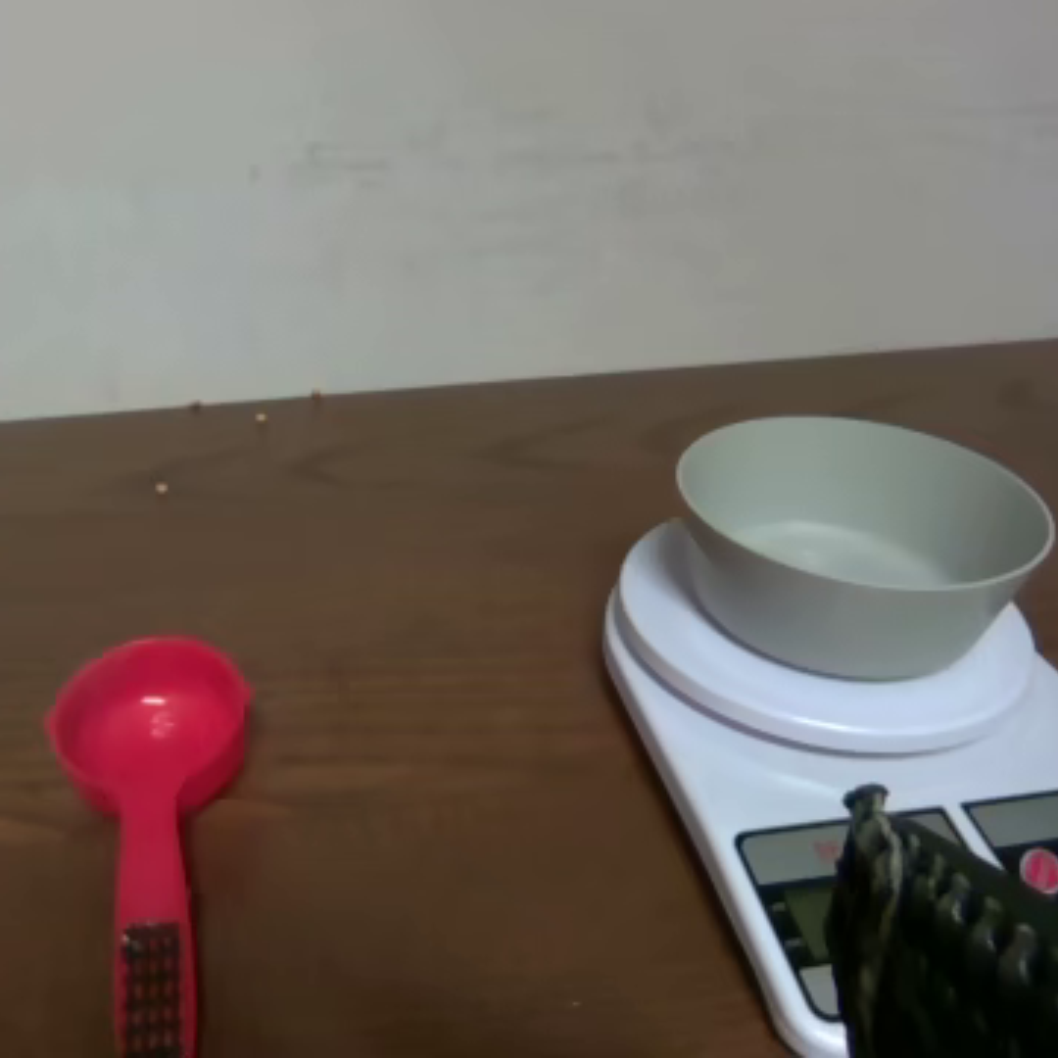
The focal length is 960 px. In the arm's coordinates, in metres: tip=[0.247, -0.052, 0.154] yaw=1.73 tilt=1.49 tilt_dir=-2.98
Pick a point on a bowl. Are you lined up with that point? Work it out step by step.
Bowl: pixel (871, 533)
Where the gripper would land if lowered vertically: below the picture
Error right in the picture ≈ 0.186 m
Error up in the picture ≈ 0.258 m
Picture right, in the arm's axes = (cos(yaw), sin(yaw)) = (cos(1.73), sin(1.73)) = (-0.159, 0.987)
Picture up, in the arm's axes = (-sin(yaw), cos(yaw)) = (-0.987, -0.159)
Move = error right * picture right + error up * picture up = 0.186 * (-0.159, 0.987) + 0.258 * (-0.987, -0.159) = (-0.284, 0.143) m
Goal = tip + move = (0.247, -0.052) + (-0.284, 0.143) = (-0.037, 0.091) m
Distance to move = sqrt((-0.284)^2 + 0.143^2) = 0.318 m
Lined up (within 0.02 m)? 0.318 >= 0.02, so no
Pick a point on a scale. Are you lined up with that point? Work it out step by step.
Scale: pixel (994, 750)
Where the gripper would land if lowered vertically: below the picture
Error right in the picture ≈ 0.191 m
Error up in the picture ≈ 0.162 m
Picture right, in the arm's axes = (cos(yaw), sin(yaw)) = (cos(1.73), sin(1.73)) = (-0.159, 0.987)
Picture up, in the arm's axes = (-sin(yaw), cos(yaw)) = (-0.987, -0.159)
Move = error right * picture right + error up * picture up = 0.191 * (-0.159, 0.987) + 0.162 * (-0.987, -0.159) = (-0.190, 0.163) m
Goal = tip + move = (0.247, -0.052) + (-0.190, 0.163) = (0.057, 0.111) m
Distance to move = sqrt((-0.190)^2 + 0.163^2) = 0.250 m
Lined up (within 0.02 m)? 0.250 >= 0.02, so no
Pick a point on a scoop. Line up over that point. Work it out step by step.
Scoop: pixel (145, 721)
Where the gripper would land if lowered vertically: below the picture
Error right in the picture ≈ -0.091 m
Error up in the picture ≈ 0.195 m
Picture right, in the arm's axes = (cos(yaw), sin(yaw)) = (cos(1.73), sin(1.73)) = (-0.159, 0.987)
Picture up, in the arm's axes = (-sin(yaw), cos(yaw)) = (-0.987, -0.159)
Move = error right * picture right + error up * picture up = -0.091 * (-0.159, 0.987) + 0.195 * (-0.987, -0.159) = (-0.178, -0.121) m
Goal = tip + move = (0.247, -0.052) + (-0.178, -0.121) = (0.069, -0.173) m
Distance to move = sqrt((-0.178)^2 + (-0.121)^2) = 0.215 m
Lined up before the move (within 0.02 m)? 0.215 >= 0.02, so no
